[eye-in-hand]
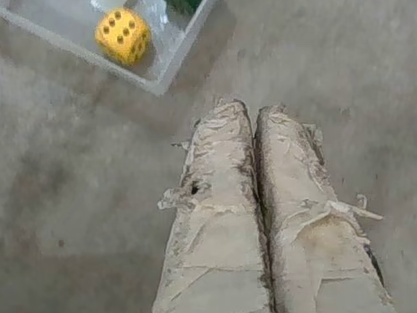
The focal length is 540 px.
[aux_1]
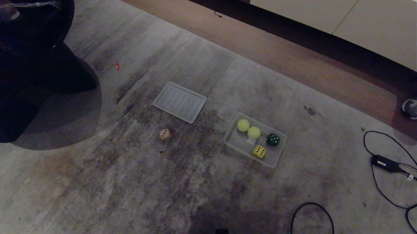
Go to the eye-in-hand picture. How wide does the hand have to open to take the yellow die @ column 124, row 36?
about 2.7 in
